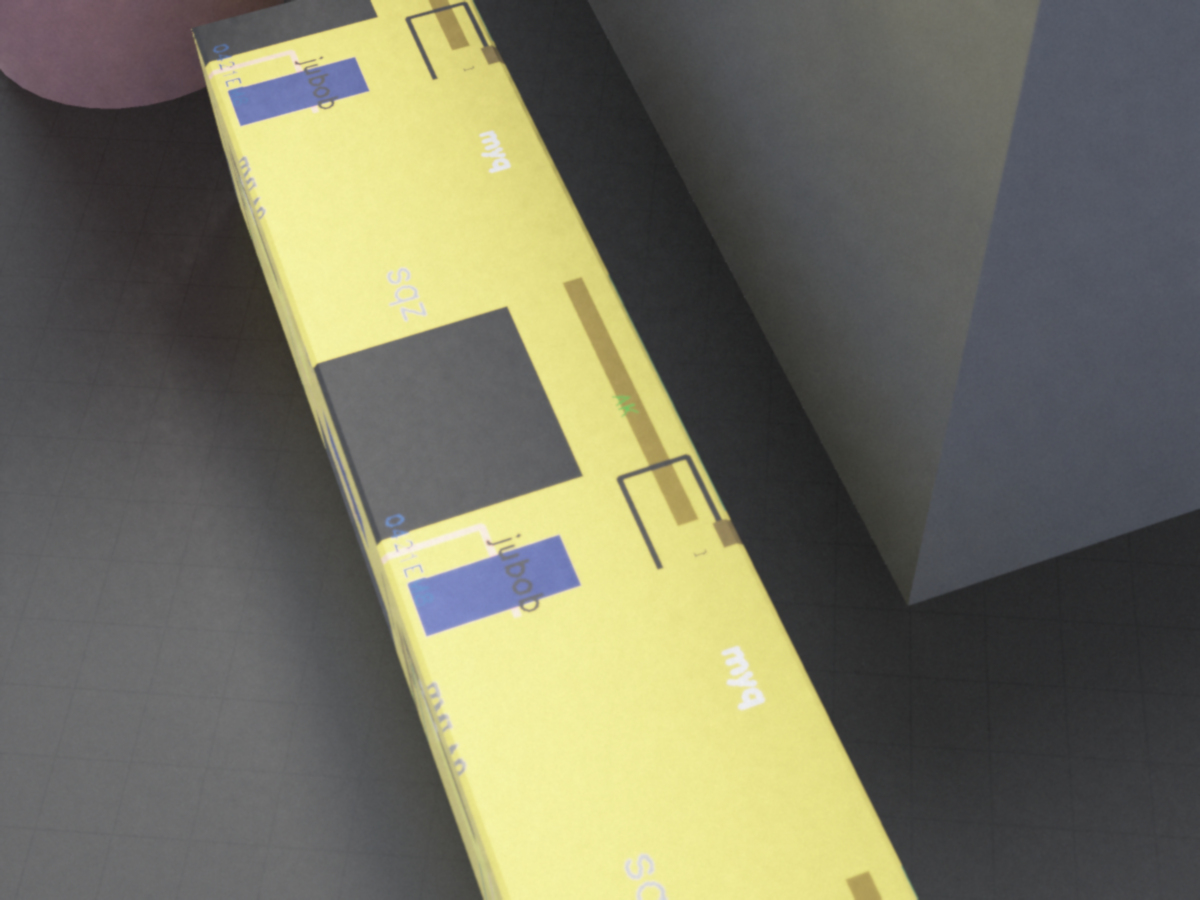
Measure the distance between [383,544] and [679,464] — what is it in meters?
0.040

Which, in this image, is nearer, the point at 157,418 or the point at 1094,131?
the point at 1094,131

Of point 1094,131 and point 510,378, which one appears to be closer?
point 1094,131

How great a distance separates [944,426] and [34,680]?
0.137 m

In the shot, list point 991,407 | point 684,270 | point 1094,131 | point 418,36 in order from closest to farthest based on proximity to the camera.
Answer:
point 1094,131
point 991,407
point 418,36
point 684,270

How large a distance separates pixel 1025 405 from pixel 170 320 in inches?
5.75

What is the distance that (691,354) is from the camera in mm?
304

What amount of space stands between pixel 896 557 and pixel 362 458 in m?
0.082

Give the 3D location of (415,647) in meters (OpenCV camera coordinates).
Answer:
(-0.023, 0.024, 0.229)

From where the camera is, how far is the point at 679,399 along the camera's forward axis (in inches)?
11.75

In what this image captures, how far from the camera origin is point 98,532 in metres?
0.286

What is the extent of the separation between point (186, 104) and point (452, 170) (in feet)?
0.289

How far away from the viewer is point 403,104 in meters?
0.282

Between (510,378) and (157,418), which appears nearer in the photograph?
(510,378)

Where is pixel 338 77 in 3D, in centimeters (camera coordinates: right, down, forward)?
(-4.0, -5.8, 28.6)

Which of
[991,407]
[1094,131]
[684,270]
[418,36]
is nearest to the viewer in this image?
[1094,131]

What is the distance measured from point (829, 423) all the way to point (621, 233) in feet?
0.186

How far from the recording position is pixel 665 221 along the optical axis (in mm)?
321

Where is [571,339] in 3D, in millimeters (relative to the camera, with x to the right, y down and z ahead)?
(-4, -15, 255)

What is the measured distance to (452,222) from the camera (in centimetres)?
26.8

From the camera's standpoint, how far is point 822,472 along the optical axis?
11.40 inches

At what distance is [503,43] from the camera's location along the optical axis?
13.68 inches

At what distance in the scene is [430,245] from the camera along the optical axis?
10.47 inches
